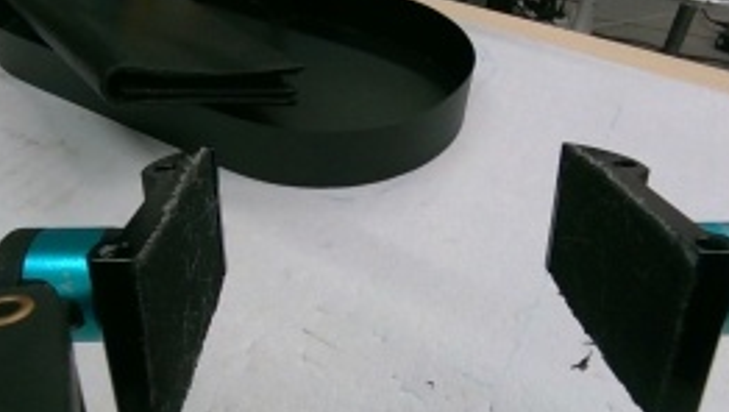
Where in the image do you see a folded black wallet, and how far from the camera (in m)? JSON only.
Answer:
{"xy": [154, 48], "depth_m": 0.258}

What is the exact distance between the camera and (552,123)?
31.5cm

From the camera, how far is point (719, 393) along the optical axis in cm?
19.8

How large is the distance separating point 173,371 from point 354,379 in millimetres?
115

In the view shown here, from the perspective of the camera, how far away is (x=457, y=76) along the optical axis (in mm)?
324

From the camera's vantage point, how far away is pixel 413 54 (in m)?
0.36

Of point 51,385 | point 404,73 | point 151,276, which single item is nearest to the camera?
point 51,385

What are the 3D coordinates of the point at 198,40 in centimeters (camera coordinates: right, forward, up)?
(-7.9, 28.8, 7.9)

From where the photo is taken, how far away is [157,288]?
0.08 metres

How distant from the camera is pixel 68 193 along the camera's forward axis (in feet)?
0.83

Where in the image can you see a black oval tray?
(404, 109)

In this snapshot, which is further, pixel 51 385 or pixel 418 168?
pixel 418 168

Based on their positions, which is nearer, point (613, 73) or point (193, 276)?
point (193, 276)

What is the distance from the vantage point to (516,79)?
1.146ft

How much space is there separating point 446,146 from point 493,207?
43mm

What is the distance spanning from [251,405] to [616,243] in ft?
0.42

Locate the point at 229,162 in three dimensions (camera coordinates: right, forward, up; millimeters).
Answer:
(-60, 268, 19)

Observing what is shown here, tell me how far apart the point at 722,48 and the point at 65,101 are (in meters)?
2.02

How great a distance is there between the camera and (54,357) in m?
0.06
